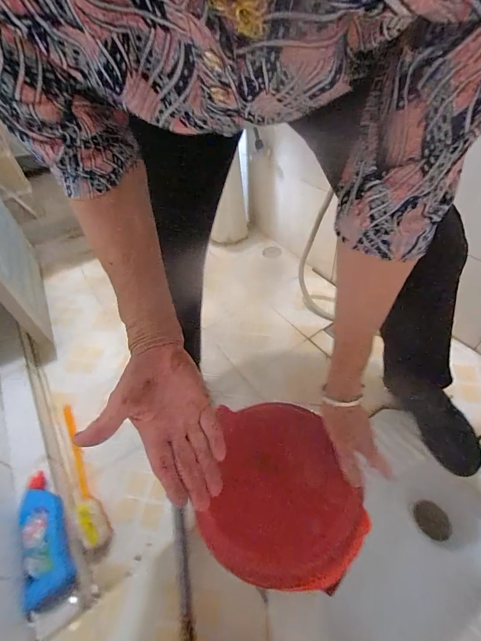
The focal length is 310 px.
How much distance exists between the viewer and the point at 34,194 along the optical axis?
4.814ft

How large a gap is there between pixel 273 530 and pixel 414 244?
15.30 inches

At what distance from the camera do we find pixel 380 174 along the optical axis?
0.784 ft

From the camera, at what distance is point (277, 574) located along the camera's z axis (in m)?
0.383

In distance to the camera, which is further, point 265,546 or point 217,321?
point 217,321

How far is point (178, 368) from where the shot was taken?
0.340 meters

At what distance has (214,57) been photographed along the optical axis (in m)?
0.176

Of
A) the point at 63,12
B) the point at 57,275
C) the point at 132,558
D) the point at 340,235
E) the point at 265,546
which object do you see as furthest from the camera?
the point at 57,275

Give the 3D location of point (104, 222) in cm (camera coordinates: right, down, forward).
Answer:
(-14.3, -10.3, 32.7)

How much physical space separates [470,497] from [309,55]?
3.013 ft

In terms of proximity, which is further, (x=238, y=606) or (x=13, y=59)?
(x=238, y=606)

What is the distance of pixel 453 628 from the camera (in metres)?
0.552

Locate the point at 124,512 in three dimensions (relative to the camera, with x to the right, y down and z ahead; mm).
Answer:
(-273, 454, 736)

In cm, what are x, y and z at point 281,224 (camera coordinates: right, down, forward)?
(16.0, -37.2, 120.6)

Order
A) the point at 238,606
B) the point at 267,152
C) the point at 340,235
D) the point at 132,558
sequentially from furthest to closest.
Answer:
the point at 267,152 → the point at 132,558 → the point at 238,606 → the point at 340,235

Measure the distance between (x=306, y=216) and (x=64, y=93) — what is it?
0.966m

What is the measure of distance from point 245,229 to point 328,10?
50.29 inches

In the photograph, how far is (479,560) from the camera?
0.628 metres

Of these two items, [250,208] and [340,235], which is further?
[250,208]

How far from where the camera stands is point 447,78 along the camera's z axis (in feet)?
0.590

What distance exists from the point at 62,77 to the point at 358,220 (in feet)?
0.843

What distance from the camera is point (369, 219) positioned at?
274 mm

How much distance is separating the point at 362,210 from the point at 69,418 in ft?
3.028
